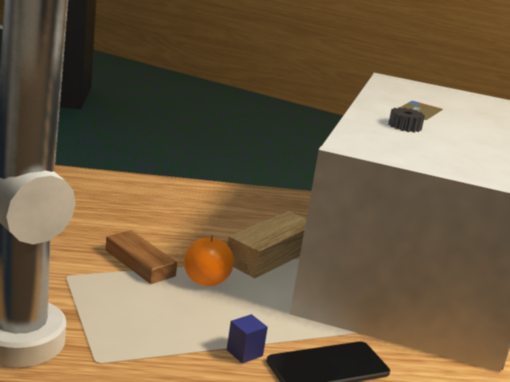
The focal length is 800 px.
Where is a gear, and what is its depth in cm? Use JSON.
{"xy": [406, 119], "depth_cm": 113.9}
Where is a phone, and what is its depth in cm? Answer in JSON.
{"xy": [329, 364], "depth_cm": 101.0}
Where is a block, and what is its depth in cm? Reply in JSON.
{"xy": [141, 256], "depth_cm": 115.9}
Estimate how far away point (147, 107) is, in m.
4.243
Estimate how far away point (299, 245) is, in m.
1.270
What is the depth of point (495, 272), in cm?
101.1
